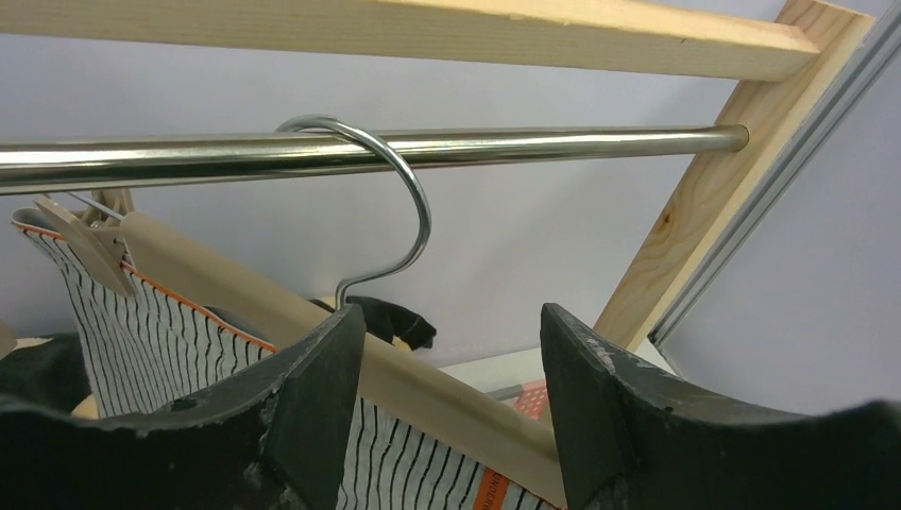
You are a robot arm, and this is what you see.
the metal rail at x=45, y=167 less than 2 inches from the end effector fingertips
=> nope
